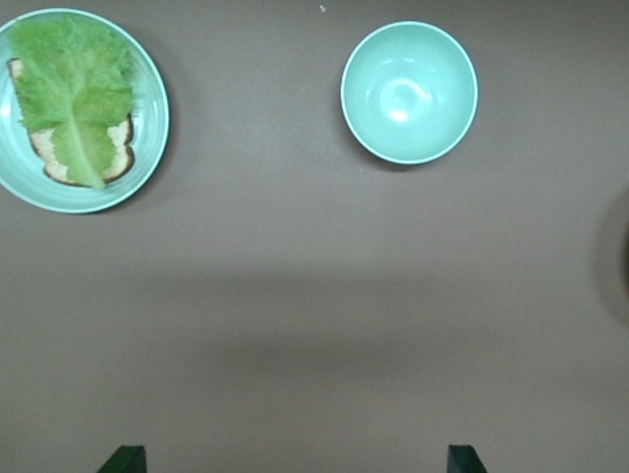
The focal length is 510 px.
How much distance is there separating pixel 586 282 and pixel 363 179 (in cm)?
28.5

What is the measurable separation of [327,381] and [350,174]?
0.24 metres

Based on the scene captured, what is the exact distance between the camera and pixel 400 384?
0.58 m

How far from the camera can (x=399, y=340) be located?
57.7 cm

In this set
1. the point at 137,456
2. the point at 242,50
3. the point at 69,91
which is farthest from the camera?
the point at 242,50

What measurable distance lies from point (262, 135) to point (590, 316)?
0.43m

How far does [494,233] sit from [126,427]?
47.4 cm

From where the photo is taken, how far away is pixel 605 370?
585 mm

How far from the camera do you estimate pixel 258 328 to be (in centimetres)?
57.3

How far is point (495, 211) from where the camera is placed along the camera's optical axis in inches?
22.32

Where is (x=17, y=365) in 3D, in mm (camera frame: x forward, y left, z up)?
(573, 333, -145)

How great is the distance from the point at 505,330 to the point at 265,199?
1.028 ft

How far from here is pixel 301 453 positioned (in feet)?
1.92

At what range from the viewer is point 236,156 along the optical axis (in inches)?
21.94

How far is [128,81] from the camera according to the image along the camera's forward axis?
1.767 feet

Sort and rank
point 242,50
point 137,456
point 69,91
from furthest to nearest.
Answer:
point 242,50, point 69,91, point 137,456

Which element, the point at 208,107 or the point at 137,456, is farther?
the point at 208,107

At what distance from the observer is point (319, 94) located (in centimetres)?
55.3

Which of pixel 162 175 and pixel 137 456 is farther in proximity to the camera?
pixel 162 175

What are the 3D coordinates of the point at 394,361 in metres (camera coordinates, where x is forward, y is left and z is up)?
(0.579, -0.092, -0.144)

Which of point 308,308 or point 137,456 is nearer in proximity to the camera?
point 137,456

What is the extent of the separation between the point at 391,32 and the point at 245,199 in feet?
0.74

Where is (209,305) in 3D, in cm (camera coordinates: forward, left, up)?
(57.0, 11.6, -7.7)
